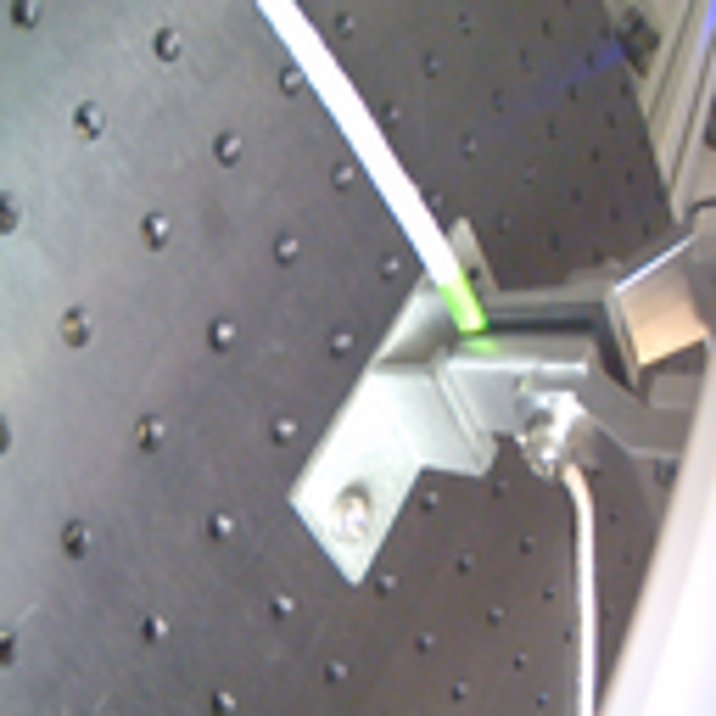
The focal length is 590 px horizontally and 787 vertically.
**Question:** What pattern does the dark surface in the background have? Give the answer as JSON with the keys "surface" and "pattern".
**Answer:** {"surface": "dark flat board", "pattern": "regular rows of small round holes"}

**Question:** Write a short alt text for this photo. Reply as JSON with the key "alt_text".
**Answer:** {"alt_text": "A metal bracket on a dark board full of holes, with a white cable or tube ending in green and a thinner pale cable below."}

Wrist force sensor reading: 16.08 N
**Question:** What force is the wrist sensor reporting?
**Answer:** 16.08 N

**Question:** Find the distance between pixel <204, 120> and the camera. (Unit: cm)
**Answer:** approximately 13.6cm

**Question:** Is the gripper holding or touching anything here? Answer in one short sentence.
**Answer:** I can't clearly make out a gripper here, so I can't say that it's holding or touching anything.

**Question:** Tell me how far into the scene the spot @ <422, 422> sits, measured from the camera. (Unit: cm)
**Answer:** approximately 15.8cm

